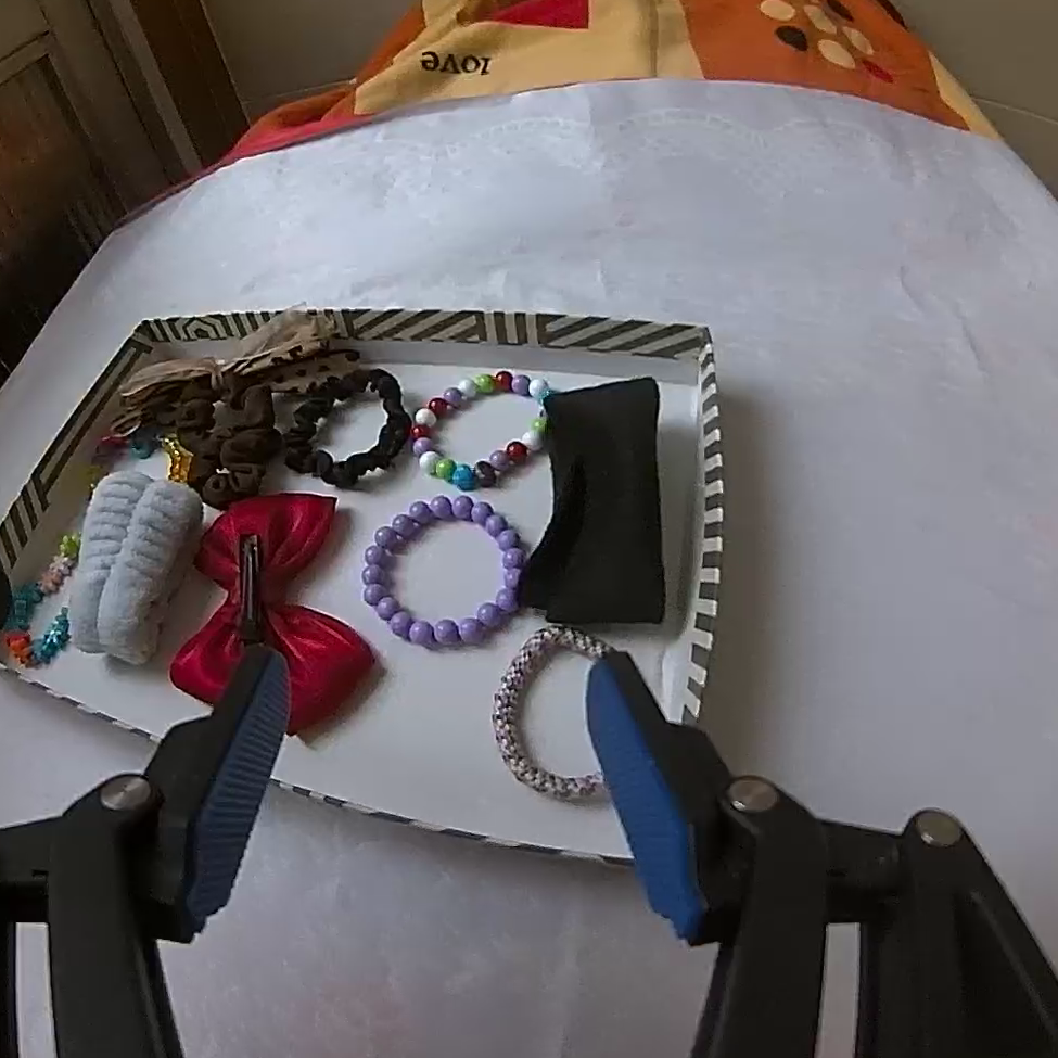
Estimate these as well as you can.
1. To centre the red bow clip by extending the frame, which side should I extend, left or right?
left
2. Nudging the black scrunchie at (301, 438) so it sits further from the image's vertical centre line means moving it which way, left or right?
left
